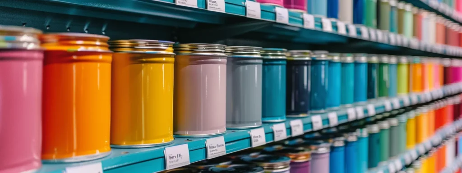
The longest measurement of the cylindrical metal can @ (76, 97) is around 0.17 m.
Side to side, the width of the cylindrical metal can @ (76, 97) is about 0.09 m.
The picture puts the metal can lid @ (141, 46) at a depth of 0.90 m.
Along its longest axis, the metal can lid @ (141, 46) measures 0.10 m.
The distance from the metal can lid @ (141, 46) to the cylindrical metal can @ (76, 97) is 0.14 m.
